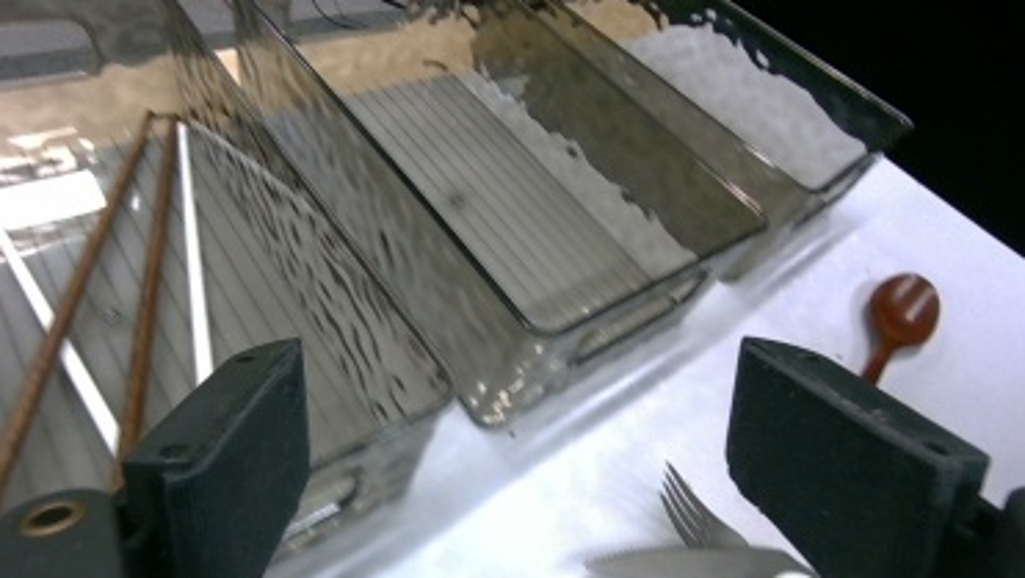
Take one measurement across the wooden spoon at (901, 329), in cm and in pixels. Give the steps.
Actual size ≈ 3.5 cm
Opposite edges: (876, 327), (931, 333)
Size in pixels = √((931 - 876)² + (333 - 327)²) = 55 px
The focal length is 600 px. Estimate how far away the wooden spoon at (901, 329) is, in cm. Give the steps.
Distance from the camera = focal length × actual size / size in pixels = 600 × 3.5 / 55 = 38.2 cm
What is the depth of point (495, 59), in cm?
39.5
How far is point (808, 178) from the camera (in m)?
0.443
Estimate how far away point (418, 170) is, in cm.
35.8
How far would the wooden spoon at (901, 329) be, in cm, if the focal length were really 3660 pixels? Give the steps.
Distance from the camera = focal length × actual size / size in pixels = 3660 × 3.5 / 55 = 232.9 cm
